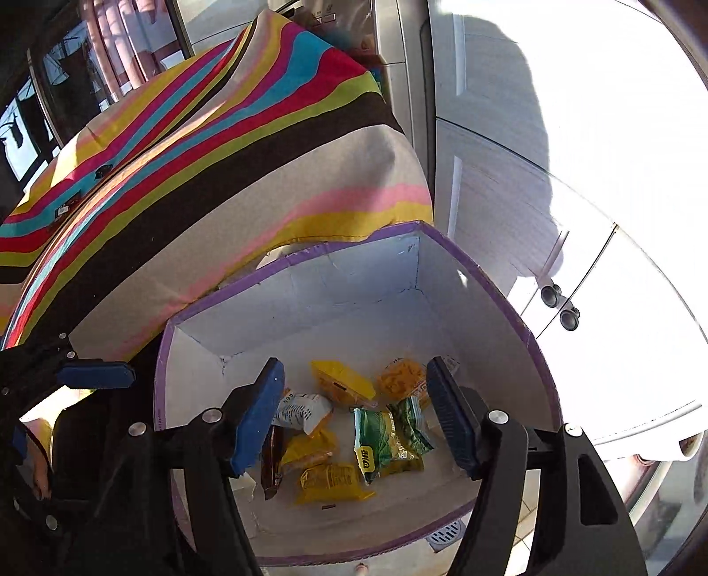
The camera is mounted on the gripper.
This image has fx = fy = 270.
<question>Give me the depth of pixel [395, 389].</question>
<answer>Roughly 9.8 inches from the viewpoint.</answer>
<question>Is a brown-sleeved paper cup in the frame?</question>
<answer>no</answer>
